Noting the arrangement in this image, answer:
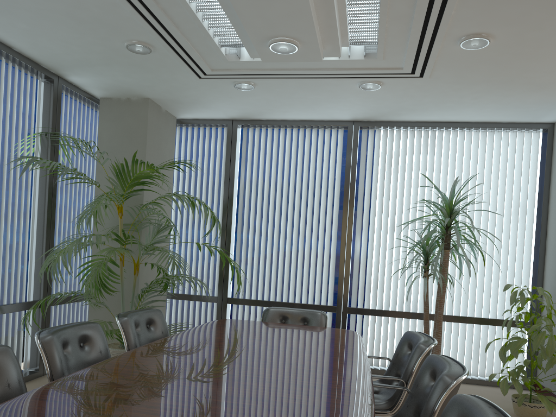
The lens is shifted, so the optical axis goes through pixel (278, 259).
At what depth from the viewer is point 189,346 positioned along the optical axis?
318cm

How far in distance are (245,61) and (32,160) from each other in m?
1.98

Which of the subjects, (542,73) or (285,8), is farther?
(542,73)

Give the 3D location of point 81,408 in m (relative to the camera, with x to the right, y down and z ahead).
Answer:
(-0.78, 0.59, 1.89)

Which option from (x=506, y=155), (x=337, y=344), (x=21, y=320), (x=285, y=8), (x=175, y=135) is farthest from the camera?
(x=175, y=135)

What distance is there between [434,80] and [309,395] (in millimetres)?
3315

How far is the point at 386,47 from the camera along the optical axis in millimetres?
3708

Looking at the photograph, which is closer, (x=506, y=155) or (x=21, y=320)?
(x=21, y=320)

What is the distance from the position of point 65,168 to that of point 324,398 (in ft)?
10.4

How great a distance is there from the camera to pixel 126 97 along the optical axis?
540cm

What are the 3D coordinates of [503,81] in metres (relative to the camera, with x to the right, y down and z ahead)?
(2.00, -1.58, 4.25)

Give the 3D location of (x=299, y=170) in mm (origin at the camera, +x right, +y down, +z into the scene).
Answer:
(276, -1122, 6019)

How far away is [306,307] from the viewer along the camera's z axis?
5.94 metres

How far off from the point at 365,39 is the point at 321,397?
2757mm

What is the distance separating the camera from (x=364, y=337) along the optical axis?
19.4ft

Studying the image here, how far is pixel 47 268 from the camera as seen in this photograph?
4.64 metres

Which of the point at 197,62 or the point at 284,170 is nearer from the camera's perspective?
the point at 197,62

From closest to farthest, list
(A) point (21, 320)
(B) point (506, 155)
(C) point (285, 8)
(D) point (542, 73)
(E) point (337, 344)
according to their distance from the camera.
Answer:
(C) point (285, 8), (E) point (337, 344), (D) point (542, 73), (A) point (21, 320), (B) point (506, 155)

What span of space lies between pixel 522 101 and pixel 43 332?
4.71 m

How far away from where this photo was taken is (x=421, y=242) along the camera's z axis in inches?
190

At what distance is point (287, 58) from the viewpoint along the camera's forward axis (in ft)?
11.8

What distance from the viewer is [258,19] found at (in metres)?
3.00

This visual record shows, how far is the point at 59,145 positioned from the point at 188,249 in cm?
197
